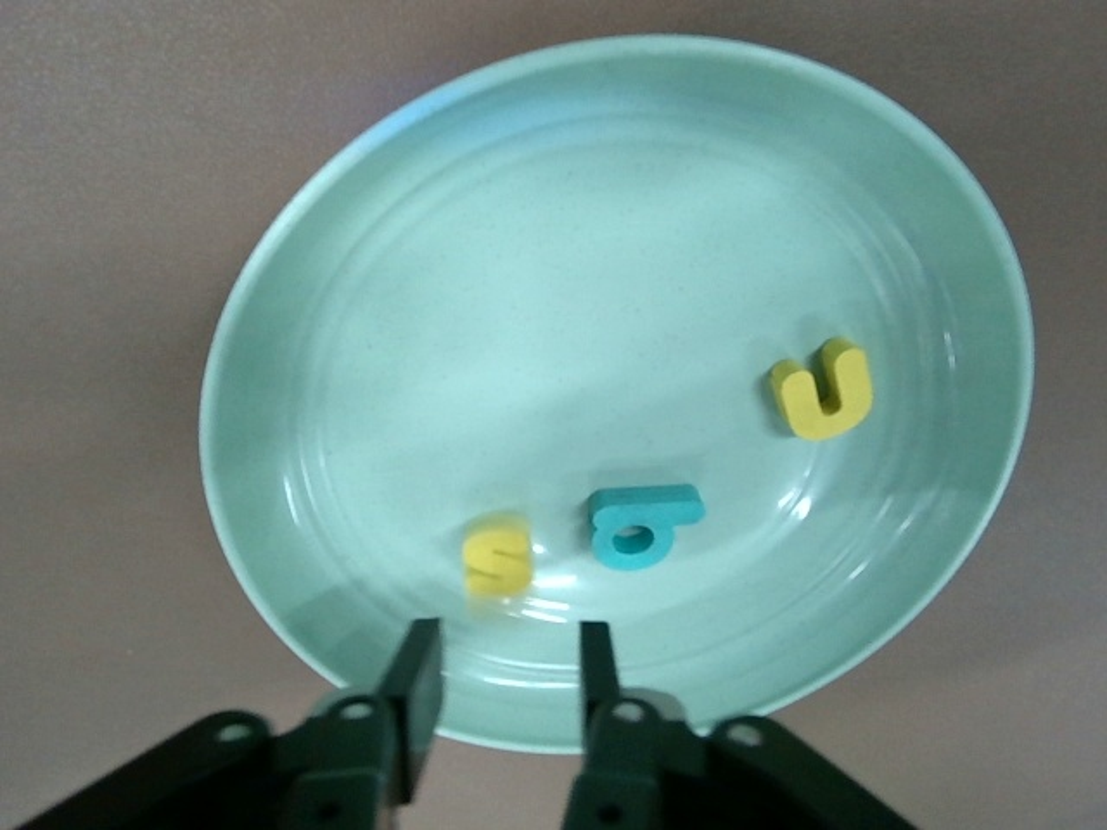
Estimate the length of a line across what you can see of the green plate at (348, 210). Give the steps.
Real size ≈ 18.7 cm
Opposite edges: (203, 469), (1030, 313)
Size in the image = √((1030 - 203)² + (469 - 313)²) = 842 px
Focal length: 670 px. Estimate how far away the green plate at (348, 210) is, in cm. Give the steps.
Depth = focal length × real size / size in the image = 670 × 18.7 / 842 = 14.9 cm
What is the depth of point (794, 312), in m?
0.17
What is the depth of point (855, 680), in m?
0.25
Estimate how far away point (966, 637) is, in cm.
24.3
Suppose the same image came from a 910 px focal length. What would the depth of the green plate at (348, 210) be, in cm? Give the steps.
Depth = focal length × real size / size in the image = 910 × 18.7 / 842 = 20.2 cm
